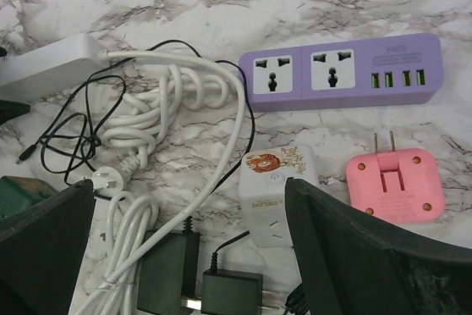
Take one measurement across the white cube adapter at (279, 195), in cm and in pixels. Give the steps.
Physical size ≈ 7.5 cm
Edges: (272, 148), (287, 246)
Apparent size = √((287 − 272)² + (246 − 148)²) = 99 px
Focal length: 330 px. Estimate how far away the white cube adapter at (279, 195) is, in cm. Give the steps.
Distance from the camera = focal length × physical size / apparent size = 330 × 7.5 / 99 = 25.0 cm
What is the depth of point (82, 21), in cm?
41.7
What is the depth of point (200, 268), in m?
0.311
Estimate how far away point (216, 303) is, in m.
0.271
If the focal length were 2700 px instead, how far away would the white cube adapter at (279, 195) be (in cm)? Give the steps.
Distance from the camera = focal length × physical size / apparent size = 2700 × 7.5 / 99 = 204.5 cm
